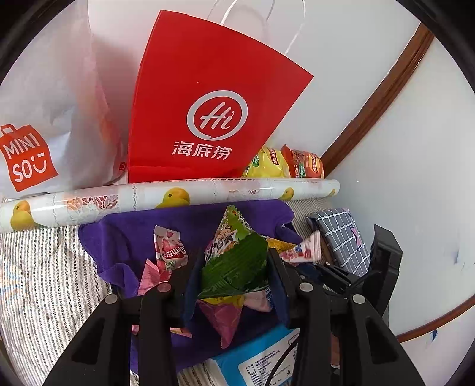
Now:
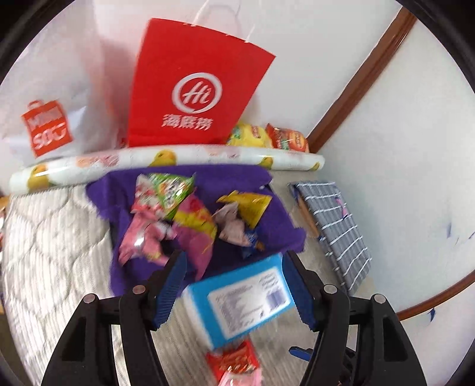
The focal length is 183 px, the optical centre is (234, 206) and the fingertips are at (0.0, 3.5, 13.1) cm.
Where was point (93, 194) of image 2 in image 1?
[89, 242]
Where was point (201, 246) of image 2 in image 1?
[228, 315]
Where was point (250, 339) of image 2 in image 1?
out of view
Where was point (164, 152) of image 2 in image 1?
[175, 190]
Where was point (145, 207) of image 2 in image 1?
[155, 266]
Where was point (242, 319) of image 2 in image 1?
[271, 381]
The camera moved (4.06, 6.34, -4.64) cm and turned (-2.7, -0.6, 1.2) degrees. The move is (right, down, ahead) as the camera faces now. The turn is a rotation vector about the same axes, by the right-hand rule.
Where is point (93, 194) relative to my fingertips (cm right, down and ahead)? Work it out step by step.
Match in image 1: (89, 242)
Lens distortion: too large to triangulate
Estimated depth ~ 24.2 cm
Right of the camera ~ -23.9 cm
Down from the camera ~ -2.0 cm
Offset = (right, down, depth) - fingertips = (-23.9, -2.0, 24.2) - (0.0, 3.5, 13.1) = (-23.9, -5.5, 11.1) cm
Would the fingertips close on that exact spot? no
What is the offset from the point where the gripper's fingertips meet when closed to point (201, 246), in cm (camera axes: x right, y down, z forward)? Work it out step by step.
Match in image 1: (228, 315)
Lens distortion: too large to triangulate
Estimated depth ~ 22.6 cm
Right of the camera ~ -4.1 cm
Down from the camera ~ 5.1 cm
Offset = (right, down, depth) - fingertips = (-4.1, 5.1, 22.6) - (0.0, 3.5, 13.1) = (-4.1, 1.6, 9.5) cm
Would the fingertips close on that exact spot? no
